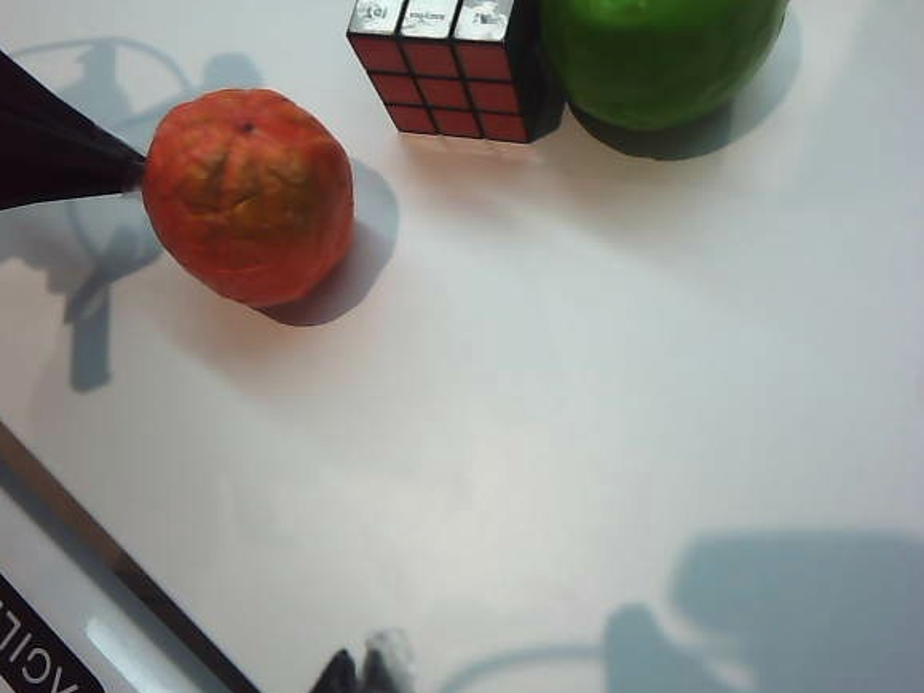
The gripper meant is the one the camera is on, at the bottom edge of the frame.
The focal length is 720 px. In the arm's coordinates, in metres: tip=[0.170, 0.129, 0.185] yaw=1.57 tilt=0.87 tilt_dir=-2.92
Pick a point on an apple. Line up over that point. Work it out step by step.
Apple: pixel (661, 55)
Going straight down, the gripper lands at: (525, 629)
Gap right in the image ≈ 0.051 m
Gap up in the image ≈ 0.163 m
Image right, in the arm's axes = (cos(yaw), sin(yaw)) = (cos(1.57), sin(1.57)) = (0.001, 1.000)
Image up, in the arm's axes = (-sin(yaw), cos(yaw)) = (-1.000, 0.001)
Move = gap right * image right + gap up * image up = 0.051 * (0.001, 1.000) + 0.163 * (-1.000, 0.001) = (-0.163, 0.051) m
New position = tip + move = (0.170, 0.129) + (-0.163, 0.051) = (0.007, 0.180) m
Distance to move = sqrt((-0.163)^2 + 0.051^2) = 0.171 m
Lined up before the move (within 0.02 m)? 0.171 >= 0.02, so no
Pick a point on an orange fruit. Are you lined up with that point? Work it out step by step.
Orange fruit: pixel (249, 192)
Going straight down, the gripper lands at: (525, 629)
Gap right in the image ≈ -0.076 m
Gap up in the image ≈ 0.131 m
Image right, in the arm's axes = (cos(yaw), sin(yaw)) = (cos(1.57), sin(1.57)) = (0.001, 1.000)
Image up, in the arm's axes = (-sin(yaw), cos(yaw)) = (-1.000, 0.001)
Move = gap right * image right + gap up * image up = -0.076 * (0.001, 1.000) + 0.131 * (-1.000, 0.001) = (-0.131, -0.076) m
New position = tip + move = (0.170, 0.129) + (-0.131, -0.076) = (0.039, 0.053) m
Distance to move = sqrt((-0.131)^2 + (-0.076)^2) = 0.151 m
Lined up (within 0.02 m)? 0.151 >= 0.02, so no
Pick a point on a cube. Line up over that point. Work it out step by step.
Cube: pixel (454, 72)
Going straight down, the gripper lands at: (525, 629)
Gap right in the image ≈ -0.015 m
Gap up in the image ≈ 0.182 m
Image right, in the arm's axes = (cos(yaw), sin(yaw)) = (cos(1.57), sin(1.57)) = (0.001, 1.000)
Image up, in the arm's axes = (-sin(yaw), cos(yaw)) = (-1.000, 0.001)
Move = gap right * image right + gap up * image up = -0.015 * (0.001, 1.000) + 0.182 * (-1.000, 0.001) = (-0.182, -0.015) m
New position = tip + move = (0.170, 0.129) + (-0.182, -0.015) = (-0.012, 0.114) m
Distance to move = sqrt((-0.182)^2 + (-0.015)^2) = 0.183 m
Lined up before the move (within 0.02 m)? 0.183 >= 0.02, so no
